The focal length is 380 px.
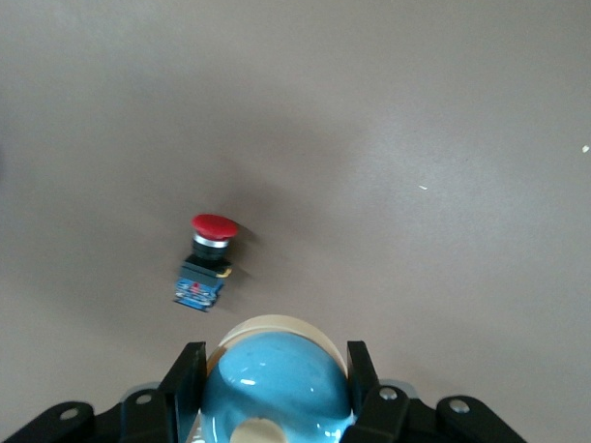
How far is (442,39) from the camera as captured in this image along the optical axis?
11.36 inches

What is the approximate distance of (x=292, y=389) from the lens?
13.0 centimetres

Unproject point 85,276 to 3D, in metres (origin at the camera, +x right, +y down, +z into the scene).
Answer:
(-0.201, 0.052, 0.359)

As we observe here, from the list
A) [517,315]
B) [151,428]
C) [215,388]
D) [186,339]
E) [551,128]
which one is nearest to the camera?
[151,428]

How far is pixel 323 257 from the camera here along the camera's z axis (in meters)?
0.33

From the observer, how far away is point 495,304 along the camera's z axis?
32.2cm

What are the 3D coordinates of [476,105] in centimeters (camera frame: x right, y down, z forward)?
(14.4, -9.2, 29.5)

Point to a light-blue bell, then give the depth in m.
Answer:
(275, 394), 0.129 m

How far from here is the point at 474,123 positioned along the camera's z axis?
297mm

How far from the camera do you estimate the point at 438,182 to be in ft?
1.01

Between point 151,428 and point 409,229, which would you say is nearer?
point 151,428

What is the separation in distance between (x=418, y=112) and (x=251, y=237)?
0.17 metres

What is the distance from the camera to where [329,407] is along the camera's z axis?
13.1 cm

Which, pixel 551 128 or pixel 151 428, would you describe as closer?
pixel 151 428

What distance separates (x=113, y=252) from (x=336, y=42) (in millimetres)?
272

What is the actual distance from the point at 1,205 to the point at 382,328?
0.38 meters

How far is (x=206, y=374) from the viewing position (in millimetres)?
153

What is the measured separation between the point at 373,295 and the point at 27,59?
0.37 metres
